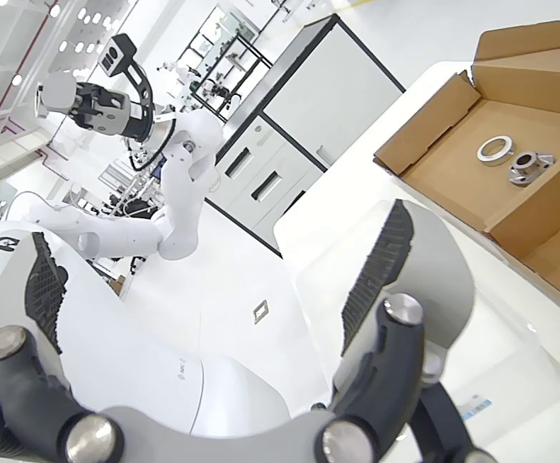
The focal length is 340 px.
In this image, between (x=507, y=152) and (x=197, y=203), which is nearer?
(x=507, y=152)

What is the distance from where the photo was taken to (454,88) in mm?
657

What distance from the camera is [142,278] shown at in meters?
4.422

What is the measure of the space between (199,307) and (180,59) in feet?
14.293

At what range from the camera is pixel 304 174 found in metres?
1.202

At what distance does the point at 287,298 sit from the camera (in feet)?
6.859

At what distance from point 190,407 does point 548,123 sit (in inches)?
25.76

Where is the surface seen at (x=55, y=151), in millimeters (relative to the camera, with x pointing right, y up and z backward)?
(-3810, 1329, -5179)

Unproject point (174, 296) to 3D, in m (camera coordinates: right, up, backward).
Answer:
(-1.128, -0.694, -3.470)

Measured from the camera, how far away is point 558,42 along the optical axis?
0.650m

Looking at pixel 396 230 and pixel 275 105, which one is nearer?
pixel 396 230

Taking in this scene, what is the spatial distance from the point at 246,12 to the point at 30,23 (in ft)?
11.463

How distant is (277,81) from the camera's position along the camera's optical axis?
40.92 inches

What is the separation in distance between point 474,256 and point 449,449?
0.469 metres

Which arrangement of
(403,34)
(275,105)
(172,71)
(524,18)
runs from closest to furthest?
(275,105) < (524,18) < (403,34) < (172,71)

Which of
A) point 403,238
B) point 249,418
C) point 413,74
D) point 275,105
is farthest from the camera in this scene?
point 413,74

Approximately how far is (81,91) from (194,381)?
446 millimetres

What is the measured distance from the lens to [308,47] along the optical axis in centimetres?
102.2

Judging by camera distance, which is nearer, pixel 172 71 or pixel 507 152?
pixel 507 152

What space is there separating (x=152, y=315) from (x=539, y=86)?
364.3 cm

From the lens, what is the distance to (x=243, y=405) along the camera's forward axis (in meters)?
0.519

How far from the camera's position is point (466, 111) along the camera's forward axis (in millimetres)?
667

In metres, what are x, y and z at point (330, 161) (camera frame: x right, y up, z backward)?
(0.165, 0.240, -1.211)
